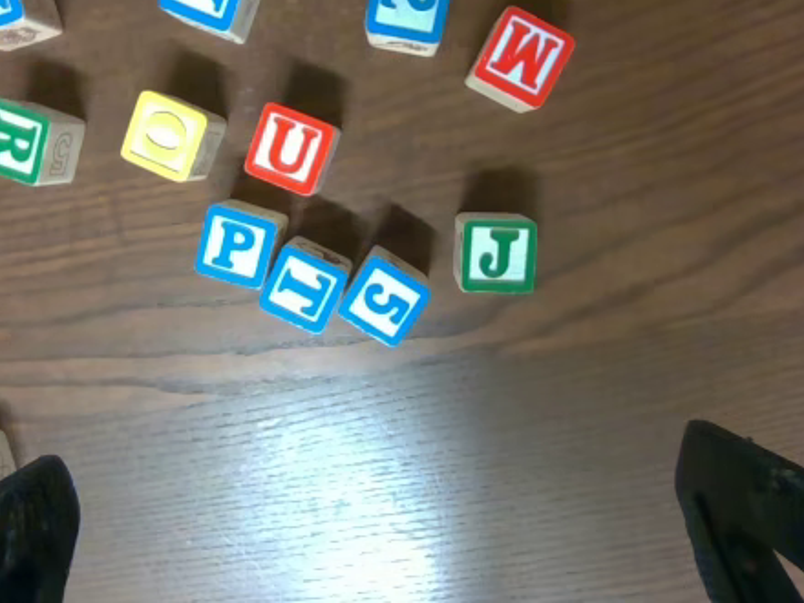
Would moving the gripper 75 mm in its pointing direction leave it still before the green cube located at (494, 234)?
Yes

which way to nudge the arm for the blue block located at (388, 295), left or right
Right, as far as I can tell.

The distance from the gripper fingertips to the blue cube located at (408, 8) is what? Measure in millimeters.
Close to 191 mm.

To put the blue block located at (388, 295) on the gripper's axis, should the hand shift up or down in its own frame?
Move the gripper down.

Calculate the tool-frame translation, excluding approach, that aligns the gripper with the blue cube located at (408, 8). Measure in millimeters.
Shift 19 mm to the right and 69 mm up.

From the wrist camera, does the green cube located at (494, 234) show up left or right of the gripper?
Right for the green cube located at (494, 234).

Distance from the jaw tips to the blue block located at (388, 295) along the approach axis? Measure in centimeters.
It's 15.1 cm.

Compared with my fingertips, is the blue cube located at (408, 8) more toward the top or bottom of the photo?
The blue cube located at (408, 8) is nearer the top of the photo than the fingertips.

